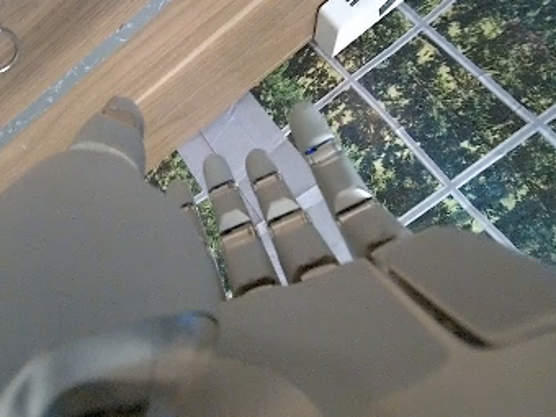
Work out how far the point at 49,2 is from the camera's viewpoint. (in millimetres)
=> 239 mm.
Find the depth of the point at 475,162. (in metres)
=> 0.566 m.
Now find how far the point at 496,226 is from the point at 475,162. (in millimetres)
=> 81 mm.
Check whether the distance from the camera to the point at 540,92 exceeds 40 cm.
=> Yes.
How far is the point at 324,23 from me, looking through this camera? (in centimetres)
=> 55.1 cm.
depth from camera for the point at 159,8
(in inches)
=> 12.8 in.
